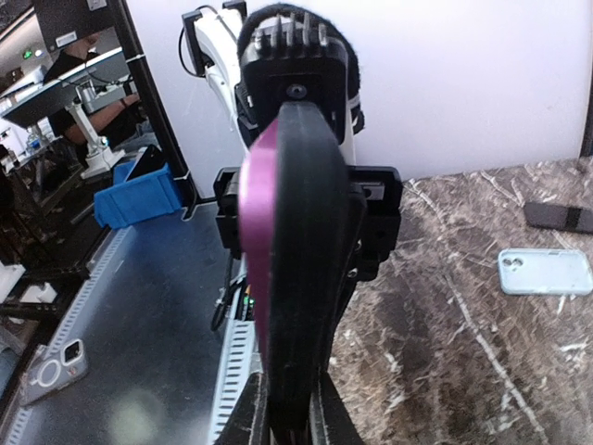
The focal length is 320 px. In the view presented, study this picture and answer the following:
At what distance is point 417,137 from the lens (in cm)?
60.3

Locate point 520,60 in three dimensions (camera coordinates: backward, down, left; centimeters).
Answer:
(-47.5, -33.6, -48.1)

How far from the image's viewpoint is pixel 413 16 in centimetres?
46.1

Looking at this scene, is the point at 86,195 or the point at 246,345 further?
the point at 86,195

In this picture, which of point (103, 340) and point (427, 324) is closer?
point (427, 324)

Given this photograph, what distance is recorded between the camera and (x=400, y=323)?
1.207ft

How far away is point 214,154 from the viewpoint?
26.18 inches

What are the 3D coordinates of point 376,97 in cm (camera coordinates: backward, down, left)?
(-56.3, -24.1, -17.1)

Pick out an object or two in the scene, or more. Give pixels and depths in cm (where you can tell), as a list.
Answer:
- purple strip [257,233]
- case [310,260]: 5.3 cm

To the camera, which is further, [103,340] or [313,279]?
[103,340]

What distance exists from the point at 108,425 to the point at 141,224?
1.605 feet

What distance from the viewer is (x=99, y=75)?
632 millimetres

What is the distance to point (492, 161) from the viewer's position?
61.7cm

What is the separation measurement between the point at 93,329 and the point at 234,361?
289 millimetres

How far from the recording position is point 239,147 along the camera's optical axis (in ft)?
2.146

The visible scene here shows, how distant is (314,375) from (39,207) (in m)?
3.636

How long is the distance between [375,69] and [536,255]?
423 millimetres

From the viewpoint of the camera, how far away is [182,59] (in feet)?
1.726
